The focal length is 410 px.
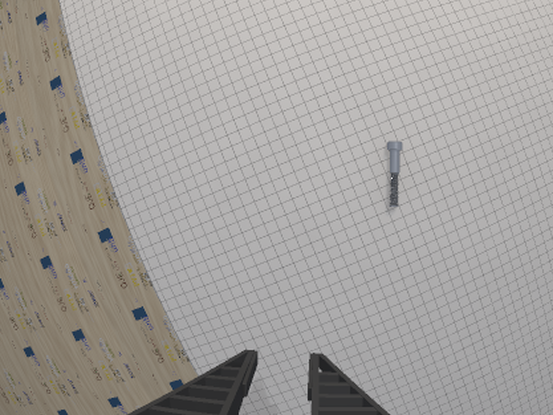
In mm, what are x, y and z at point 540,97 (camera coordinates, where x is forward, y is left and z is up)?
(379, -291, 120)

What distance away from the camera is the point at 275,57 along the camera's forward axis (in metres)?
0.399

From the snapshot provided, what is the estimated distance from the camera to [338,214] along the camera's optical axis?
406mm

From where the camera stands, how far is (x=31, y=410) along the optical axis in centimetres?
118.3

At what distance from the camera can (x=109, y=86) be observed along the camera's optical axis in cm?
41.5

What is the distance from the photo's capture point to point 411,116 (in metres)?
0.393

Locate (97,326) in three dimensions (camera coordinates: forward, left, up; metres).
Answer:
(1.129, 0.540, -0.359)

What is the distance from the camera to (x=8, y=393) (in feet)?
3.894

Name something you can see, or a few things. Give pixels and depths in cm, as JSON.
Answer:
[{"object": "bolt", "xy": [394, 171], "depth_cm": 38.7}]

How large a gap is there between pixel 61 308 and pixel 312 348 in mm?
1016

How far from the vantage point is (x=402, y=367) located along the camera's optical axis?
41.4 cm

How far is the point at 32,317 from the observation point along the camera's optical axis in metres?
1.148
